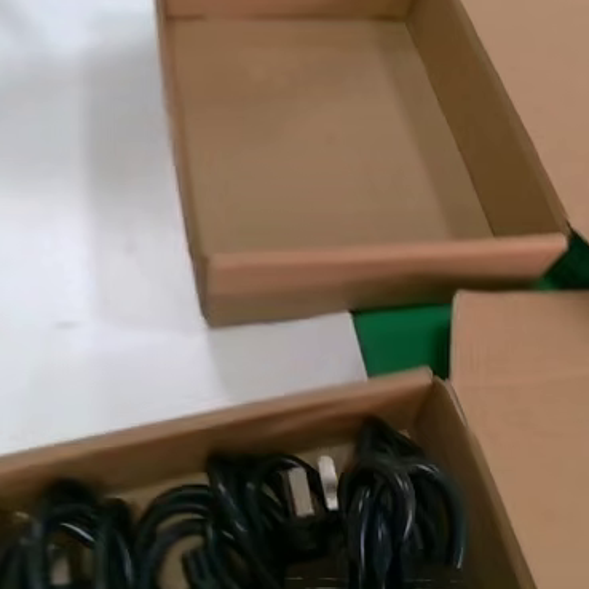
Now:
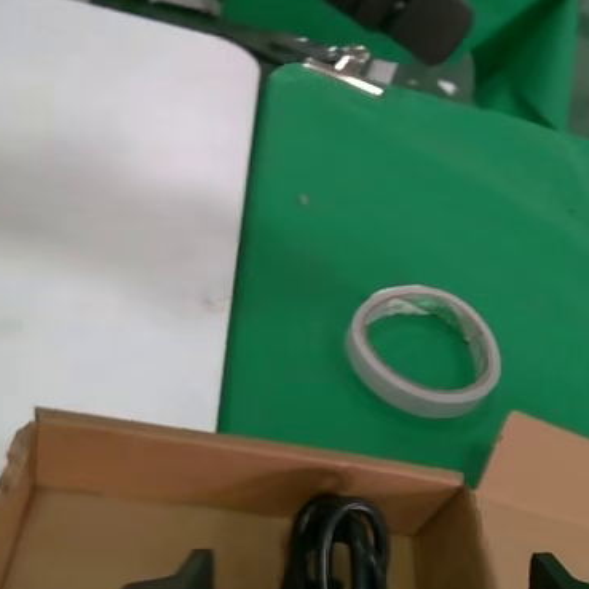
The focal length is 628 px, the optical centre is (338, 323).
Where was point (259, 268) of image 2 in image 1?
out of view
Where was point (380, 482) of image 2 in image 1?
out of view
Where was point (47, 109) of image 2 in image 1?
out of view
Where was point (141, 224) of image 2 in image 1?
out of view
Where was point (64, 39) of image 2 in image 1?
out of view
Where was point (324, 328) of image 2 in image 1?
out of view
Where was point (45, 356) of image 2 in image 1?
out of view
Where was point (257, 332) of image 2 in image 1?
out of view
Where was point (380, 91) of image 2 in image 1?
out of view
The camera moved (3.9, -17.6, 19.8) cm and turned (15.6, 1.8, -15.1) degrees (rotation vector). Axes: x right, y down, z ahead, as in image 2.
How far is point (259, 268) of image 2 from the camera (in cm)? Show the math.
In image 1: out of view, so can't triangulate
Depth by eye: about 39.1 cm
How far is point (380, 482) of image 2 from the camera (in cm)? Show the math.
In image 1: out of view, so can't triangulate
Depth by eye: about 26.6 cm
